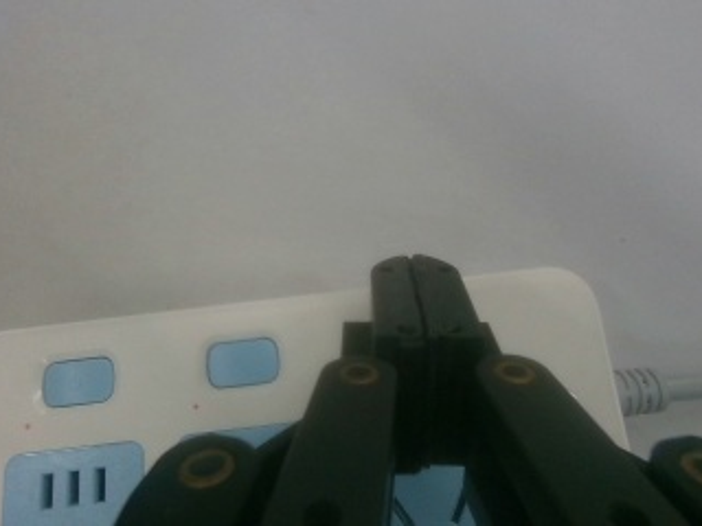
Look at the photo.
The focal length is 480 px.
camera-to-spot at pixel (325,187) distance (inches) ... 6.4
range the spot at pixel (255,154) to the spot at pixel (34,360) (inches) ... 3.5
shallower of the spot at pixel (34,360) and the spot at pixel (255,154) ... spot at pixel (34,360)
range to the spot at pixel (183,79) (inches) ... 6.9
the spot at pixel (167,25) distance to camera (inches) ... 7.1
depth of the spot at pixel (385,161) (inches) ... 6.5
